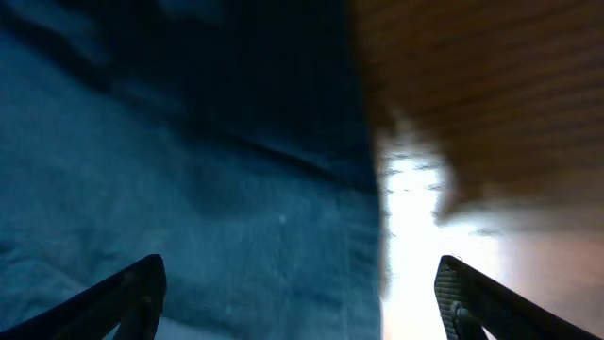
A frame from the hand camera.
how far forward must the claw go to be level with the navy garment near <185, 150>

46 mm

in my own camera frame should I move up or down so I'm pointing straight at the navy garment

up

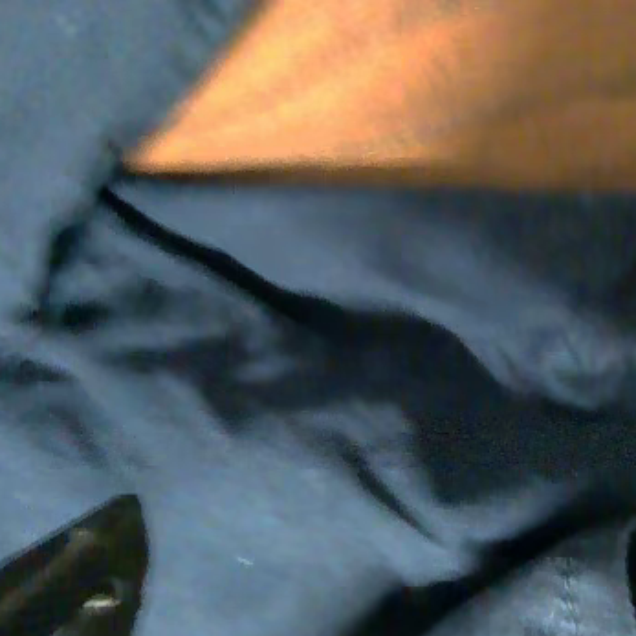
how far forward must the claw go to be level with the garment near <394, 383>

59 mm

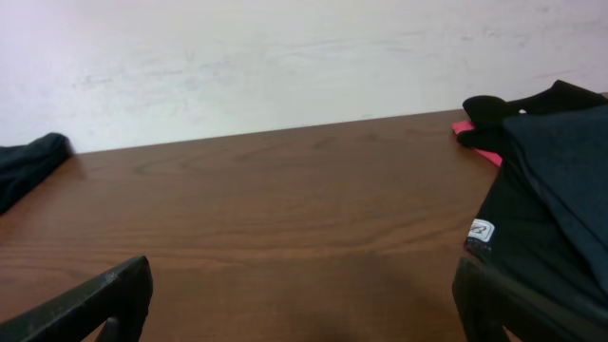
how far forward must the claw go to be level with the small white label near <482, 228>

193 mm

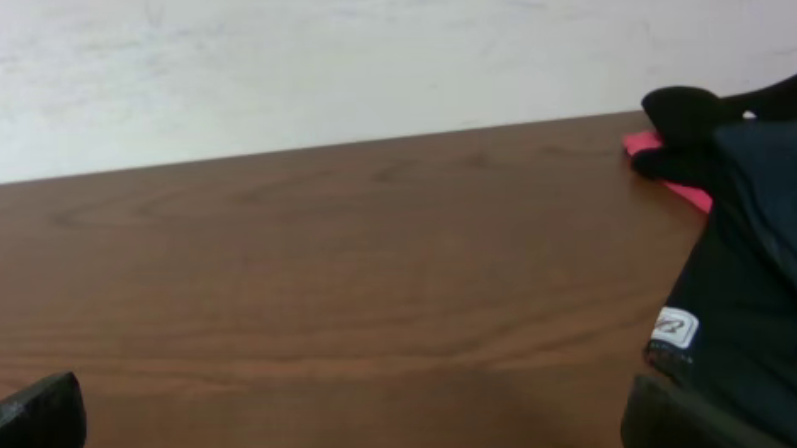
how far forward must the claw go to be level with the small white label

194 mm

